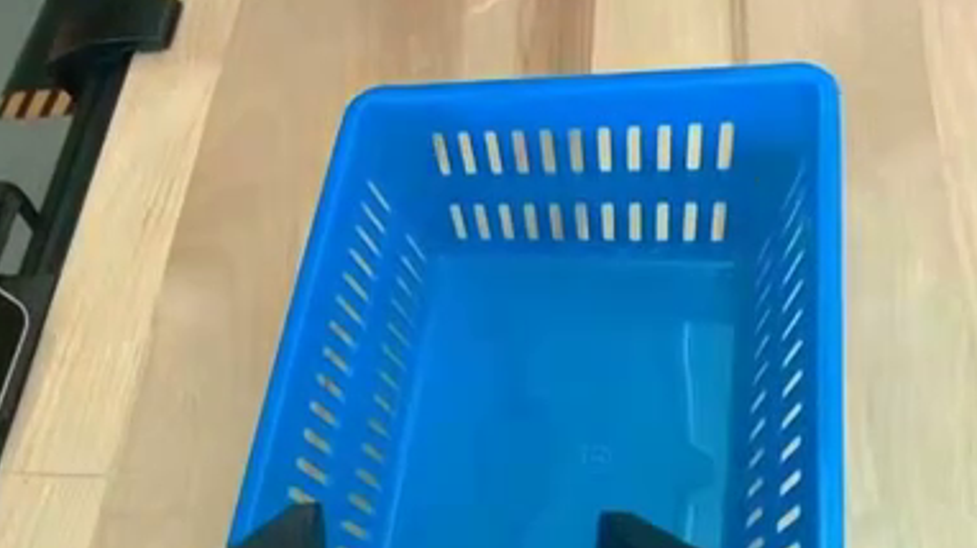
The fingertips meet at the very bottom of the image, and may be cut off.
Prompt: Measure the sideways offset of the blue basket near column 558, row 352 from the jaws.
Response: right 3.6 cm

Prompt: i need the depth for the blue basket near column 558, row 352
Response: 22.6 cm

